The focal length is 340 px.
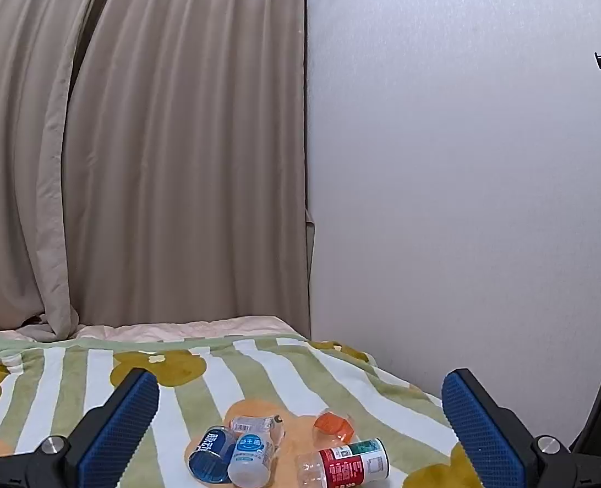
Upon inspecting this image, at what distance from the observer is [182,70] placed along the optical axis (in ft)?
3.411

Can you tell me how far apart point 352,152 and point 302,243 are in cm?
36.1

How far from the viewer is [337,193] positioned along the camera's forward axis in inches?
40.09

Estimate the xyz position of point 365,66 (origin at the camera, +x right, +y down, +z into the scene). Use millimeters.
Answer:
(185, -519, 875)

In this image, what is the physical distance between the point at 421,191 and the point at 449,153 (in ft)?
0.374

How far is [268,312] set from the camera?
3.722 feet

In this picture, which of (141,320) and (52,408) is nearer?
(52,408)

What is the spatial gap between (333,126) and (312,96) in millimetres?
202

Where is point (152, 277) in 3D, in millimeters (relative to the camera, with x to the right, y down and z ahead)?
(-471, 99, 1006)

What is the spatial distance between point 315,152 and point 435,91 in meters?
0.534

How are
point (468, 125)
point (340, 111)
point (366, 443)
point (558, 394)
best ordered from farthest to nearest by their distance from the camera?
point (340, 111) → point (468, 125) → point (558, 394) → point (366, 443)

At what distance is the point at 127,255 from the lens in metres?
0.980

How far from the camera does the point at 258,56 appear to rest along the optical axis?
113.6 centimetres

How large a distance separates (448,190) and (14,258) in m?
1.158

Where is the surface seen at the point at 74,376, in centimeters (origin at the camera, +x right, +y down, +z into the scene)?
(-48.2, 26.9, 56.0)

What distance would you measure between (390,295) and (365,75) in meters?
0.617

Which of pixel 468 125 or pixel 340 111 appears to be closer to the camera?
pixel 468 125

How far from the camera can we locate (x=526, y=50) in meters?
0.441

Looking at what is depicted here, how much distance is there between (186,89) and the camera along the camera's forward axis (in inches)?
41.32

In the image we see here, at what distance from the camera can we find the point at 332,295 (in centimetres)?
104.2

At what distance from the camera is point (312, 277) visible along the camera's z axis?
3.780 ft

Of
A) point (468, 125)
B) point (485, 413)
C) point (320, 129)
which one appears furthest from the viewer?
point (320, 129)

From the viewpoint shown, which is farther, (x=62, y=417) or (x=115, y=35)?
(x=115, y=35)
